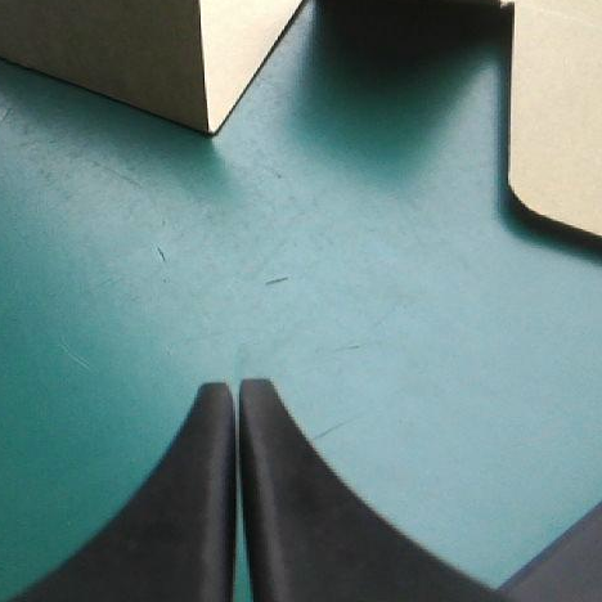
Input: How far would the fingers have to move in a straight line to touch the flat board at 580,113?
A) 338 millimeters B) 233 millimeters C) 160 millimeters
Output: B) 233 millimeters
